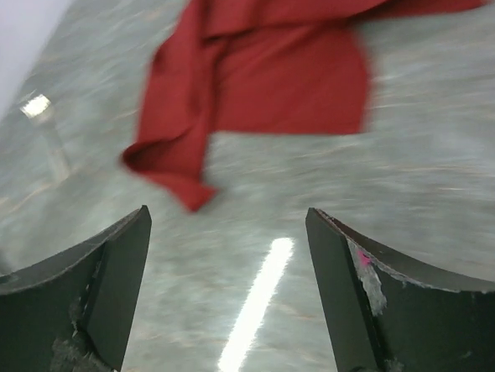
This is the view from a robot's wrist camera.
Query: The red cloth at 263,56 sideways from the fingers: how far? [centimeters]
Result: Best guess: 3.9 centimeters to the right.
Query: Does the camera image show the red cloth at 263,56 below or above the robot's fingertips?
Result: The red cloth at 263,56 appears above the robot's fingertips in the camera image.
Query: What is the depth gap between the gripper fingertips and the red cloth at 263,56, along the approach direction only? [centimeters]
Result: Close to 26.2 centimeters.
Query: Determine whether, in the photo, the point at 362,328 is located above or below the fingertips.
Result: The point at 362,328 appears below the fingertips in the photo.
